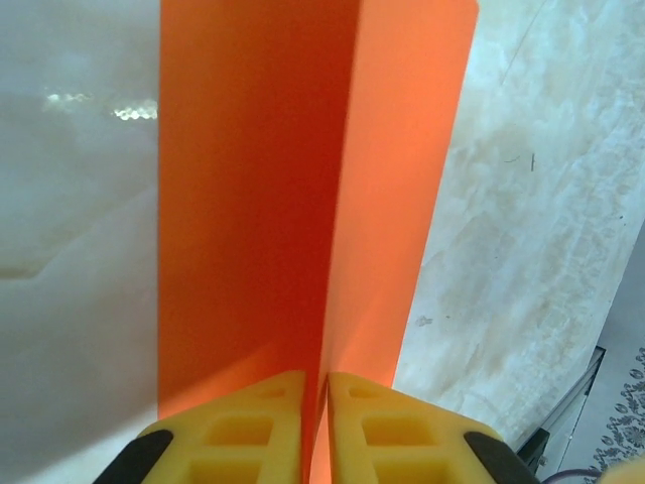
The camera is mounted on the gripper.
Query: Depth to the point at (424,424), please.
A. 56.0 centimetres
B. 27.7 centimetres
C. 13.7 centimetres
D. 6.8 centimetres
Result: D.
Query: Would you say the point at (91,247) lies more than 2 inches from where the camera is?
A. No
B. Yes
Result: B.
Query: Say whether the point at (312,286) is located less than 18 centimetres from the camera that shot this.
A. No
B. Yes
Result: B.
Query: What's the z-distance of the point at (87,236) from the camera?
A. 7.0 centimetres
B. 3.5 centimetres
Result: A.
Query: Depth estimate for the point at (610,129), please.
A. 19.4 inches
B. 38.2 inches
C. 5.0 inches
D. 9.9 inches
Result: D.
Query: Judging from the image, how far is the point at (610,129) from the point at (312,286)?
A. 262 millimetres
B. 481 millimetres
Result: A.
